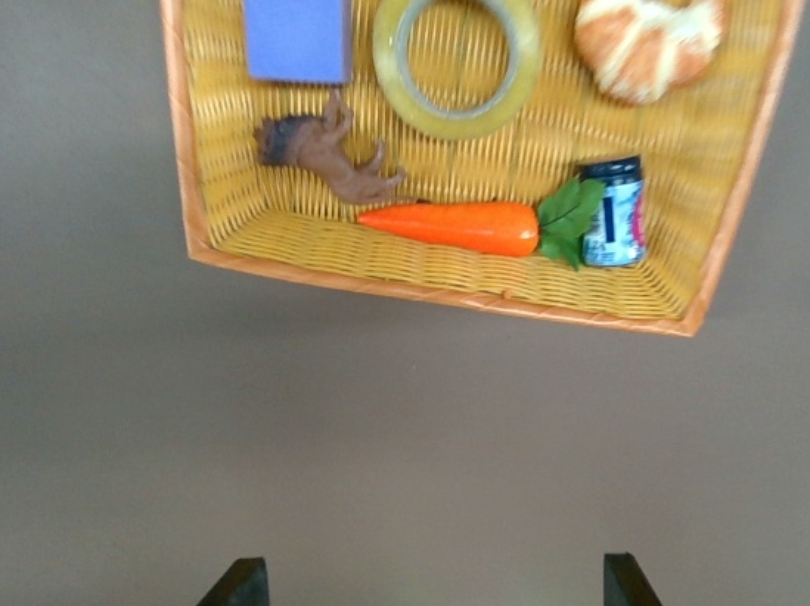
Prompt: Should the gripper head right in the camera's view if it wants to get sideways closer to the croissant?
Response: yes

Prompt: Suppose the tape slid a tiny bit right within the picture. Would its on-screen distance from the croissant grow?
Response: no

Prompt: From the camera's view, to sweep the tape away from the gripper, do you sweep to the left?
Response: yes

